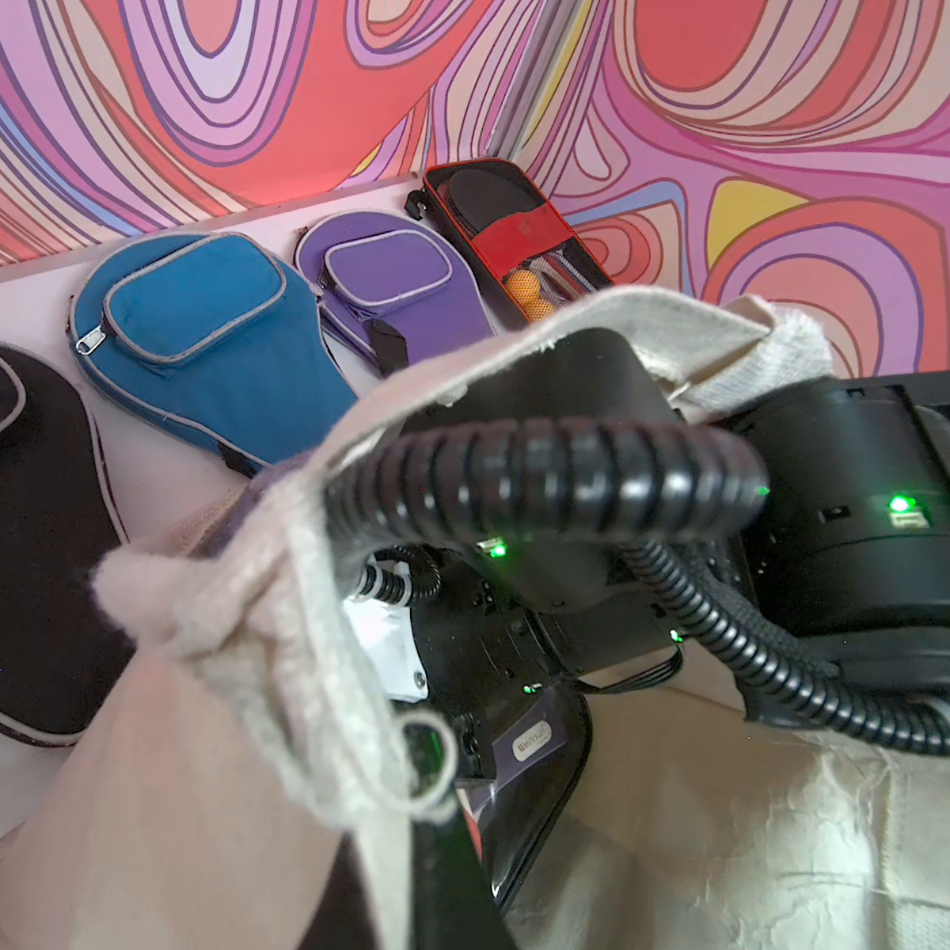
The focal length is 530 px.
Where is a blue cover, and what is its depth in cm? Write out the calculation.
Location: (194, 318)
Edges: (161, 427), (276, 259)
Size in the image = sqrt((276 - 161)**2 + (427 - 259)**2) = 204 px
True size ~ 17.6 cm
Depth = focal length * true size / size in the image = 530 * 17.6 / 204 = 45.7 cm
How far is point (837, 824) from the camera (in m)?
0.20
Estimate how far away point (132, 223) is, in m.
0.53
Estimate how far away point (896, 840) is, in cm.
19.1
